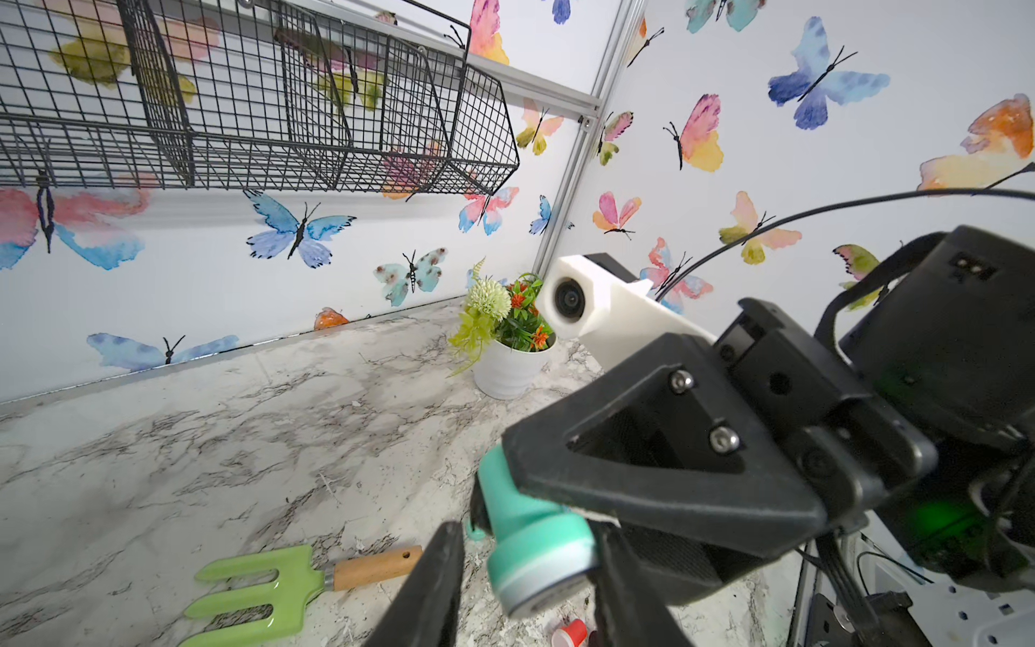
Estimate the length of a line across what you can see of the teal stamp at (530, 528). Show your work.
Actual size ≈ 2.2 cm
Edge pixels: (492, 533), (587, 523)
Apparent size = sqrt((587 - 492)^2 + (533 - 523)^2) = 96 px
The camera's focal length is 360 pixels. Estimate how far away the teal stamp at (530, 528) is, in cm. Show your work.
Distance = focal length * actual size / apparent size = 360 * 2.2 / 96 = 8.3 cm
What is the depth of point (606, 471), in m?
0.09
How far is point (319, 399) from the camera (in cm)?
48.7
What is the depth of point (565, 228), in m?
0.91
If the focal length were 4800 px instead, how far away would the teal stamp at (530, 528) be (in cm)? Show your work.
Distance = focal length * actual size / apparent size = 4800 * 2.2 / 96 = 110.0 cm
